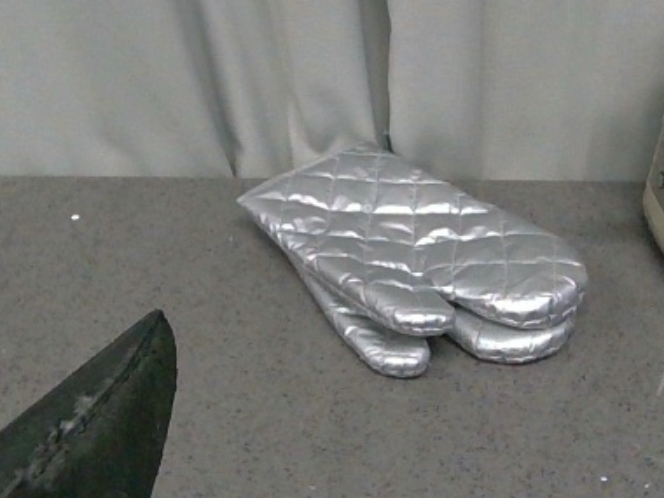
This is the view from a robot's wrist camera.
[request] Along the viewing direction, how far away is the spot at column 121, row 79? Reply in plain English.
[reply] From where the picture was taken, the spot at column 121, row 79 is about 62.5 centimeters away.
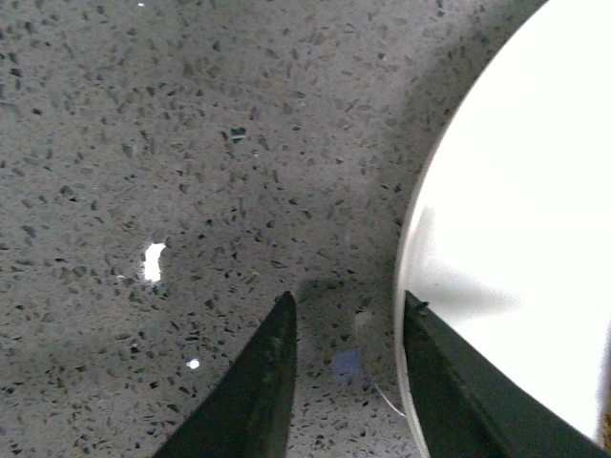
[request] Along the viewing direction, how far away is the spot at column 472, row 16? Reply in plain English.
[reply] From where the picture was taken, the spot at column 472, row 16 is about 10.1 centimeters away.
